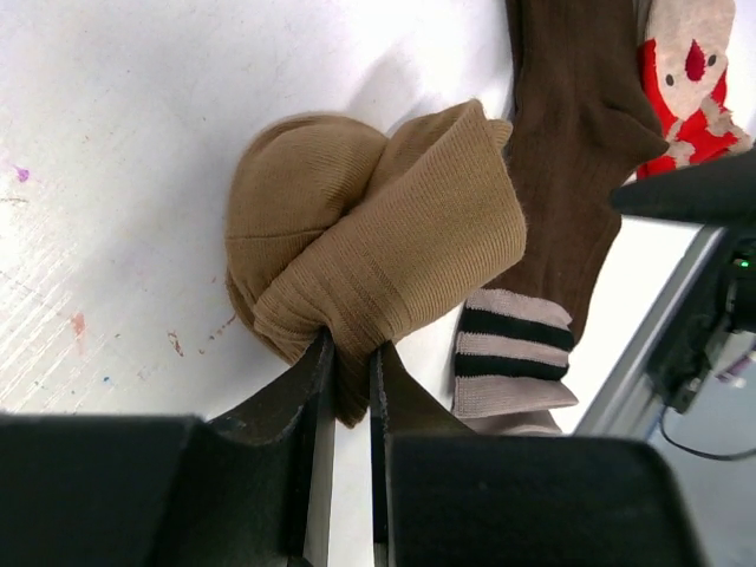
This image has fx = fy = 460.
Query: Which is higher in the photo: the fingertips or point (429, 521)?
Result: The fingertips
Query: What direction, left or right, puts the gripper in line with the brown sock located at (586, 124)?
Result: Right
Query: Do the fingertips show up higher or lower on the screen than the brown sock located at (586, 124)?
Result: Lower
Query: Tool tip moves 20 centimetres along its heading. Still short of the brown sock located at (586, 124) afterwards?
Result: Nope
